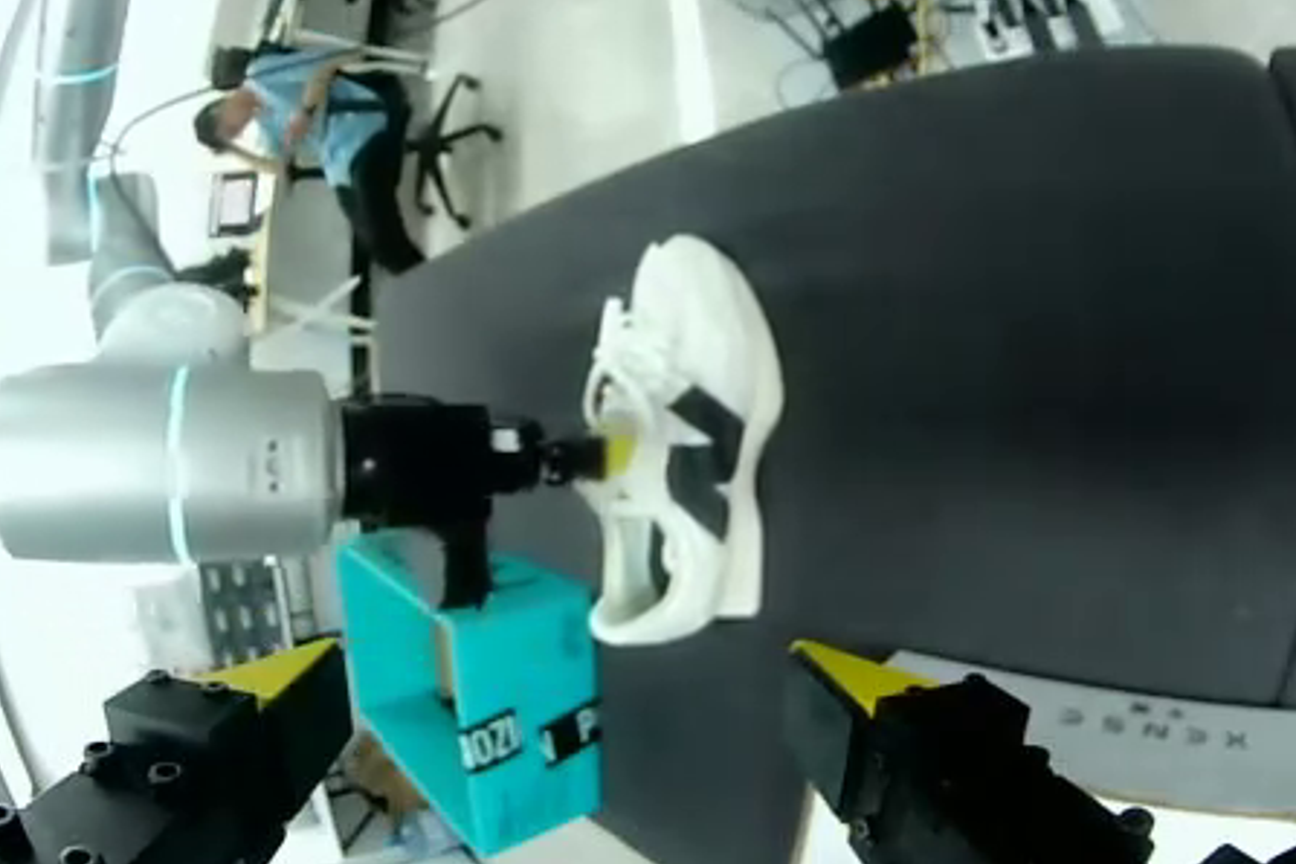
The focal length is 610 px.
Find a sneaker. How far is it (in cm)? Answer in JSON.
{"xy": [688, 369], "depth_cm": 40.6}
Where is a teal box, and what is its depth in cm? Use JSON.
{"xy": [505, 761], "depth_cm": 53.0}
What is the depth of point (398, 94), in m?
2.080
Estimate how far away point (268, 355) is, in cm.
296.6
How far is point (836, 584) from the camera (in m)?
0.379
